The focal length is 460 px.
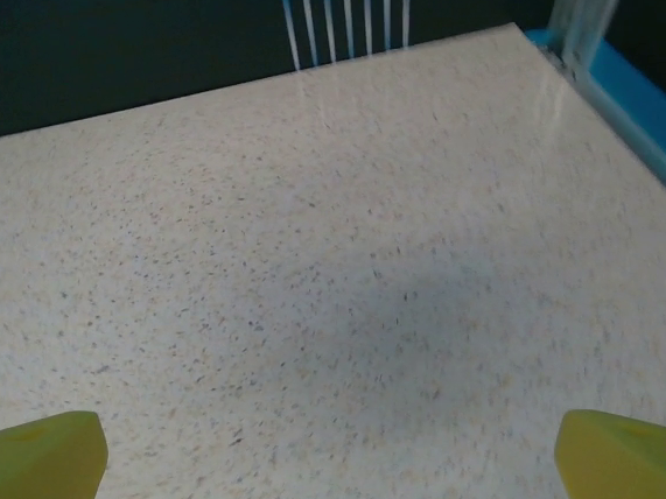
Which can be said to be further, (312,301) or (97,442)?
(312,301)

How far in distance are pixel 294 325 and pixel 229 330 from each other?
0.04 metres

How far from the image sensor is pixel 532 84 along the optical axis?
0.41m

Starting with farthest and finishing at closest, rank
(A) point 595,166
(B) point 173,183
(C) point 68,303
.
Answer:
1. (B) point 173,183
2. (A) point 595,166
3. (C) point 68,303

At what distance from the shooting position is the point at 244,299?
0.989 ft

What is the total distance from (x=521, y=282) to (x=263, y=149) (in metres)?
0.23

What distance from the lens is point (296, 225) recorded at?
1.102 feet

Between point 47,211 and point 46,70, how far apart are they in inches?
5.55

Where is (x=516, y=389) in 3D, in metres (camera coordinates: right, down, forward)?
(0.100, 0.077, 0.247)

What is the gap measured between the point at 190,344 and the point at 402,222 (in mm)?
166

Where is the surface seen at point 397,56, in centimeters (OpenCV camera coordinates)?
(6.3, -19.1, 45.8)

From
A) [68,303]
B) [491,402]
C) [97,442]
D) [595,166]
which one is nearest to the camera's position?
[97,442]

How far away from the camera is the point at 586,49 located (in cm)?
45.6

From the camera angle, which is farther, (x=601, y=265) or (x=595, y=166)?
(x=595, y=166)

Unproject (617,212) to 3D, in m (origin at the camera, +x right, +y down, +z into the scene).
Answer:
(0.193, -0.025, 0.313)

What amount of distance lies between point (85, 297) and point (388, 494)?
9.43 inches

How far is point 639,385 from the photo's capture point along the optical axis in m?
0.24

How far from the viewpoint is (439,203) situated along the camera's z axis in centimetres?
33.5

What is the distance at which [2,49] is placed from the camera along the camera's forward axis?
0.40m

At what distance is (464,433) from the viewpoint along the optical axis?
0.775ft

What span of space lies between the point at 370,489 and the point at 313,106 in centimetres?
32.3

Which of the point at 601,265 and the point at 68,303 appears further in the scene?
the point at 68,303

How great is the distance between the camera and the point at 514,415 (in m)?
0.24
